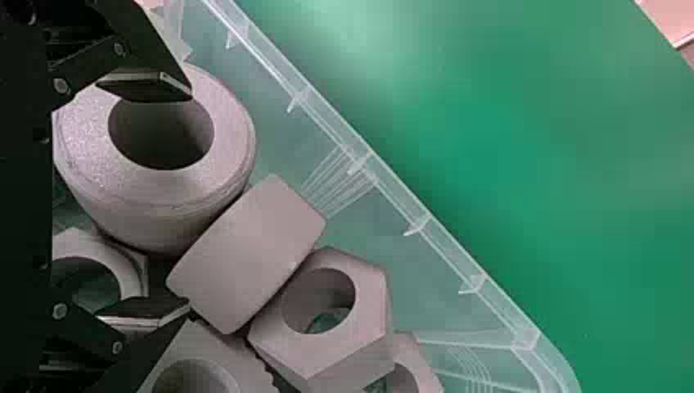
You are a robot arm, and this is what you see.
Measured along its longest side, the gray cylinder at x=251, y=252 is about 8.4 centimetres.
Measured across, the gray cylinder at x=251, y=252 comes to 4.9 centimetres.
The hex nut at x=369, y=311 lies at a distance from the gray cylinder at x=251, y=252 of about 8.0 centimetres.
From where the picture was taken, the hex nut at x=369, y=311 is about 21.4 centimetres away.
